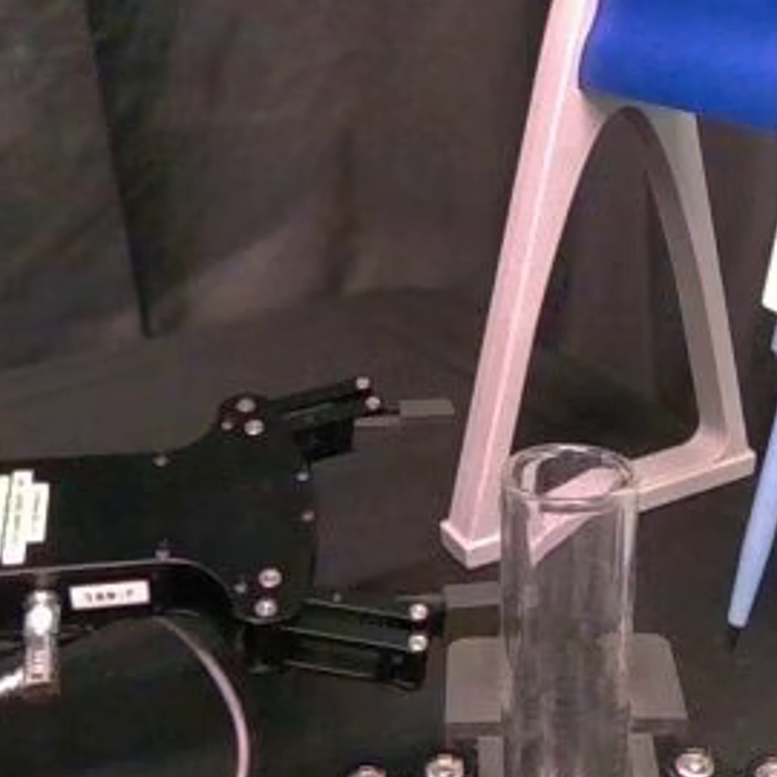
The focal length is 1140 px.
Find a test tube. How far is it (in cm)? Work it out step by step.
Location: (548, 536)
Opposite edges: (508, 675), (626, 674)
Size in pixels = sqrt((626 - 508)^2 + (675 - 674)^2) = 118 px
True size ≈ 1.4 cm
Depth = focal length * true size / size in pixels = 1140 * 1.4 / 118 = 13.5 cm
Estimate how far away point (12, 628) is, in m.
0.316
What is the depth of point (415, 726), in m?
0.405
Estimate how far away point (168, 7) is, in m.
0.714
